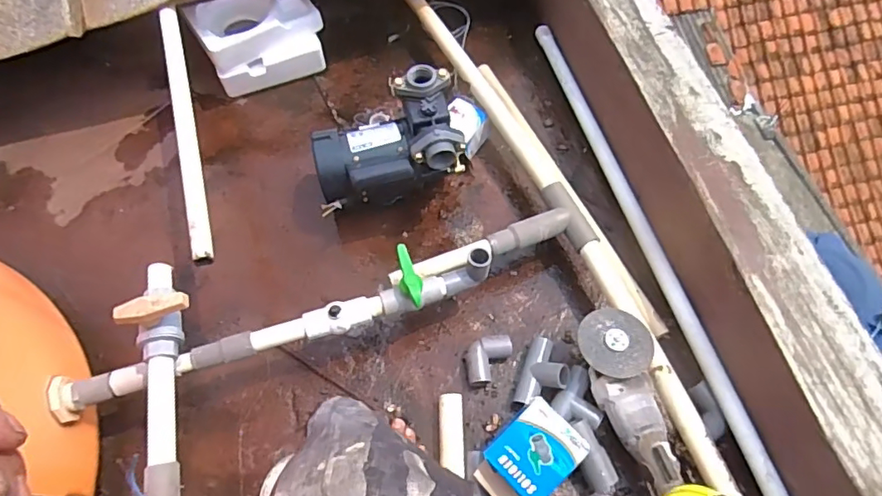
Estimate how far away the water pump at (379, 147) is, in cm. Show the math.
Edges: (313, 157), (451, 86)
Physical size ≈ 24.8 cm
Size in the image = √((451 - 313)² + (157 - 86)²) = 155 px
Focal length ≈ 540 px
Distance = focal length × physical size / size in the image = 540 × 24.8 / 155 = 86.4 cm
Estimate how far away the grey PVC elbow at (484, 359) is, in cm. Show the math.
Edges: (507, 335), (469, 384)
Physical size ≈ 9.1 cm
Size in the image = √((507 - 469)² + (384 - 335)²) = 62 px
Distance = focal length × physical size / size in the image = 540 × 9.1 / 62 = 79.3 cm
